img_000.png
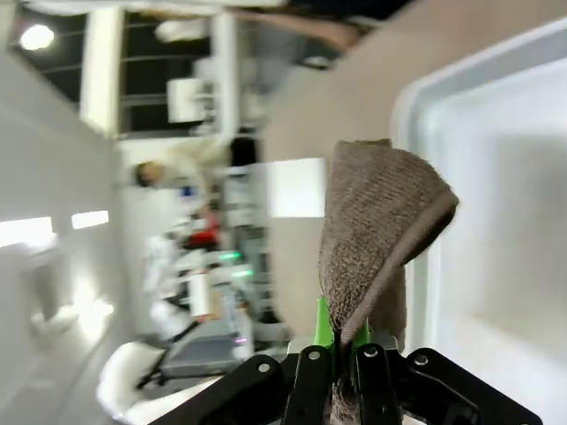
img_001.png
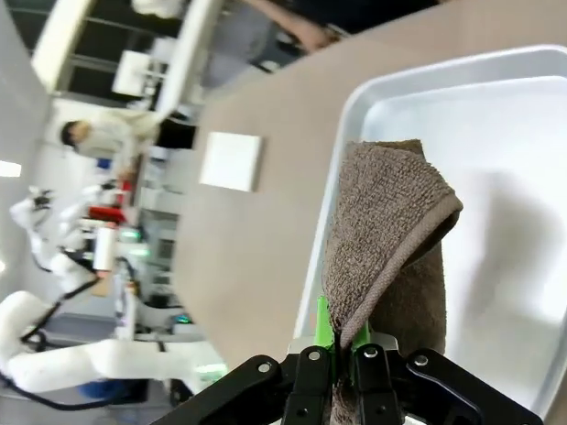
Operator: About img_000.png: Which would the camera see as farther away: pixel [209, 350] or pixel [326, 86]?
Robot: pixel [209, 350]
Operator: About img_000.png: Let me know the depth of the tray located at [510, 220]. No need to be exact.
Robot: 0.2 m
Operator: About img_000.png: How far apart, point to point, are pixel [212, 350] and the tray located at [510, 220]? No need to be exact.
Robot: 6.0 m
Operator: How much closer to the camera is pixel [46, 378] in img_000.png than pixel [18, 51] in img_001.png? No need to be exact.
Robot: 0.6 m
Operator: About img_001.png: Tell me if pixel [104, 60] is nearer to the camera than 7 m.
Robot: yes
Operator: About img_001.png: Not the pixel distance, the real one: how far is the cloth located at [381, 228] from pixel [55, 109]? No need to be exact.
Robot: 6.2 m
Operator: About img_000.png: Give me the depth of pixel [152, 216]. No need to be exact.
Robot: 5.6 m
